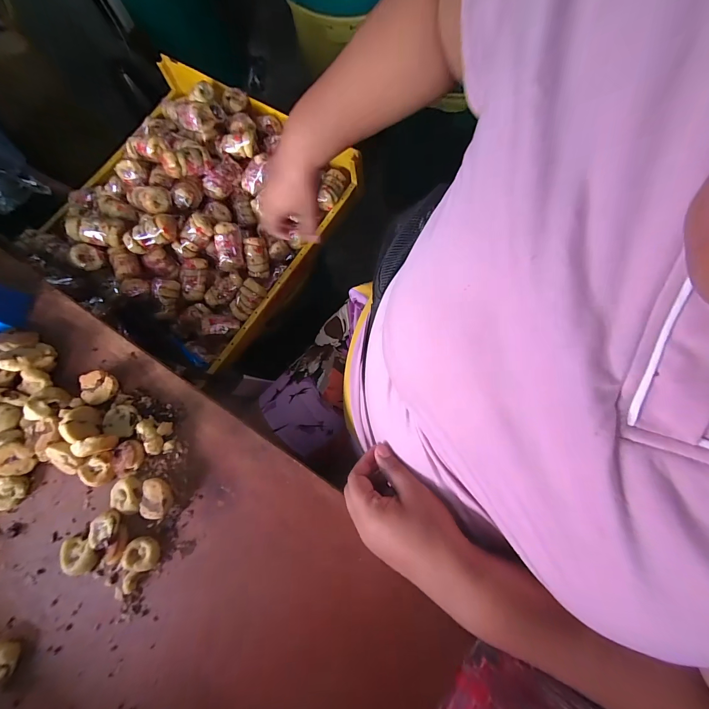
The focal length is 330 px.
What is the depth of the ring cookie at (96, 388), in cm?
40.7
